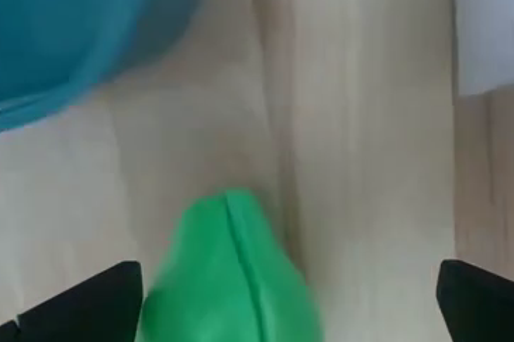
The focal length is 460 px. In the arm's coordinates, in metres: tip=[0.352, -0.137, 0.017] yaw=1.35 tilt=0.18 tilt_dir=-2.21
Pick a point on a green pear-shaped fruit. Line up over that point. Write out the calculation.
Green pear-shaped fruit: at (227, 321)
Where the gripper would land: (295, 281)
Gap right in the image ≈ -0.015 m
Gap up in the image ≈ -0.006 m
Image right, in the arm's axes = (cos(yaw), sin(yaw)) = (cos(1.35), sin(1.35)) = (0.219, 0.976)
Image up, in the arm's axes = (-sin(yaw), cos(yaw)) = (-0.976, 0.219)
Move = gap right * image right + gap up * image up = -0.015 * (0.219, 0.976) + (-0.006) * (-0.976, 0.219) = (0.003, -0.016) m
Target = tip + move = (0.352, -0.137) + (0.003, -0.016) = (0.355, -0.153) m
Length of the move = sqrt(0.003^2 + (-0.016)^2) = 0.016 m
Lined up already (within 0.02 m)? 0.016 < 0.02, so yes
